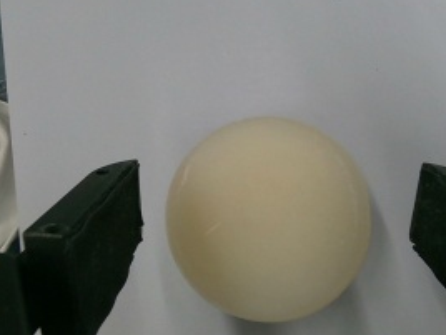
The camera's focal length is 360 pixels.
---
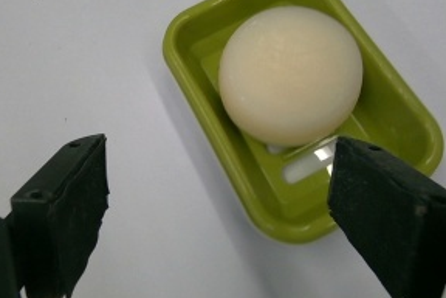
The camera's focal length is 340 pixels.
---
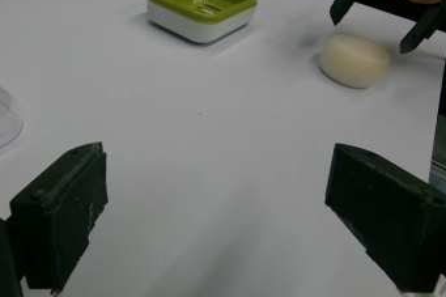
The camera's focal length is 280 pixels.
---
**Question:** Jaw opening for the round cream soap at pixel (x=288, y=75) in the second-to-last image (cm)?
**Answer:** 6.3 cm or so.

